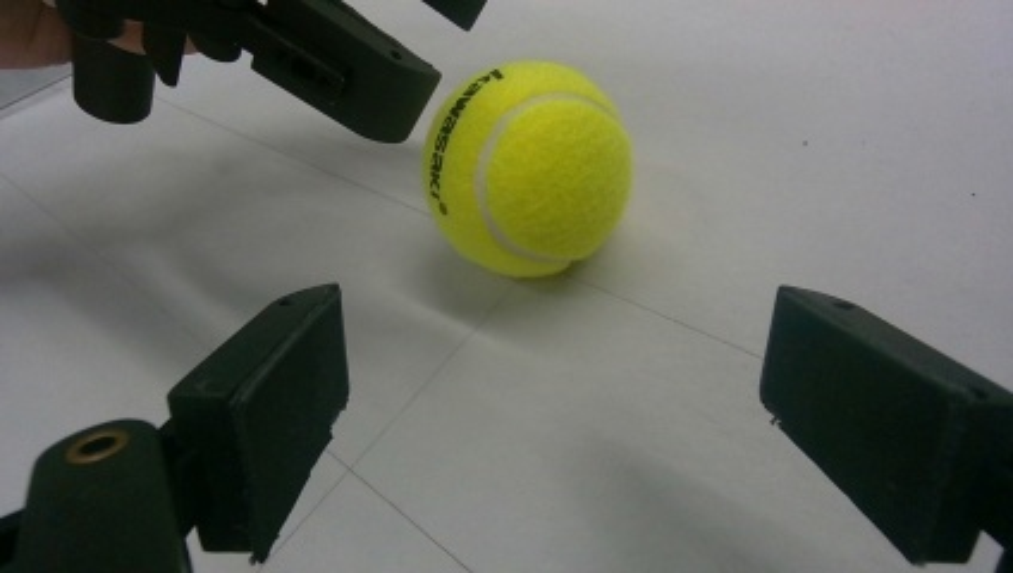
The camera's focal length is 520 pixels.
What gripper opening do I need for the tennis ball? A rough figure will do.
0.06 metres

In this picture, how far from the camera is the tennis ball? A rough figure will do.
0.14 metres

